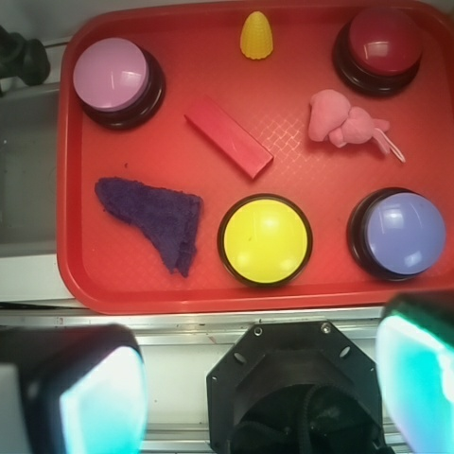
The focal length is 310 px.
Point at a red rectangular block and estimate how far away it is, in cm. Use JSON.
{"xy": [227, 136], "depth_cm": 30.4}
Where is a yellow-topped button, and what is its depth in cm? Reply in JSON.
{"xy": [265, 239], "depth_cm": 27.8}
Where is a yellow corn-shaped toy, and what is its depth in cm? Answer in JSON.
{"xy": [257, 35], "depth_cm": 29.8}
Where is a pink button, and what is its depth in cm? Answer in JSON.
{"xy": [113, 77], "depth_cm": 29.2}
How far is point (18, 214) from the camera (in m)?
0.32
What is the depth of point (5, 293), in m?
0.32
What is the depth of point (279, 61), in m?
0.32
